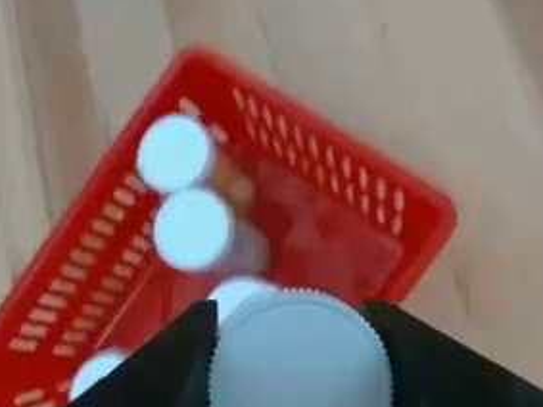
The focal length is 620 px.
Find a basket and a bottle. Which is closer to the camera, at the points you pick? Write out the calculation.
Basket: at (354, 217), depth ≈ 24.6 cm
Bottle: at (208, 242), depth ≈ 20.2 cm
Depths: 20.2 < 24.6
Closer: bottle
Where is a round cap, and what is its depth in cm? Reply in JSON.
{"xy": [302, 384], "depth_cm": 8.6}
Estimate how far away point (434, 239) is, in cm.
18.7
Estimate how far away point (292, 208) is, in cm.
25.4
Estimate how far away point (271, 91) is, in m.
0.207
